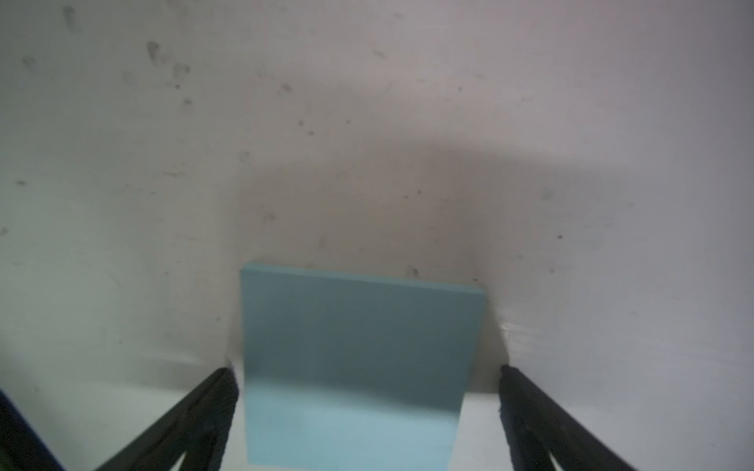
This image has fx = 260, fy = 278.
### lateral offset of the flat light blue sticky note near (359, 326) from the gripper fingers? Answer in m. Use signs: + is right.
-0.004

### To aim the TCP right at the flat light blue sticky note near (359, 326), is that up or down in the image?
up

